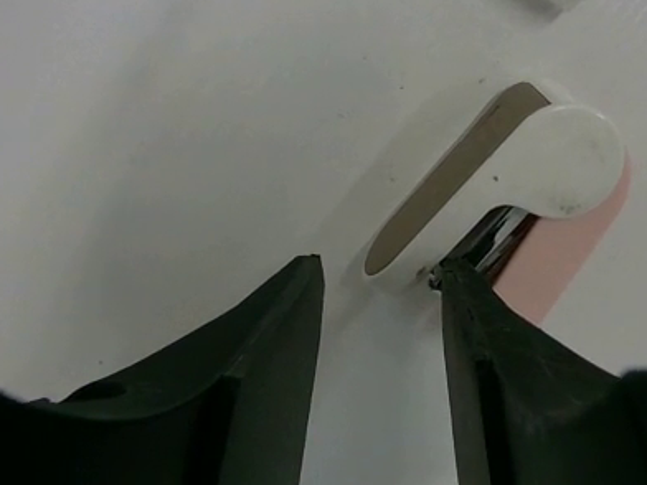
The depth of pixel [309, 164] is 16.2 cm.
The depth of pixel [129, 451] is 5.5 cm.
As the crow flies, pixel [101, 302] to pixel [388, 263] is 8.2 cm.
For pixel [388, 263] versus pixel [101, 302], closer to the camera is pixel [388, 263].
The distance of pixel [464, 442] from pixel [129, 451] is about 6.4 cm.
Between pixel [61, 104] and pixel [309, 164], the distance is 6.3 cm.
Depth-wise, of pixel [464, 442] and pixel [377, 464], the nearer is pixel [464, 442].
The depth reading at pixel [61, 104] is 16.6 cm.
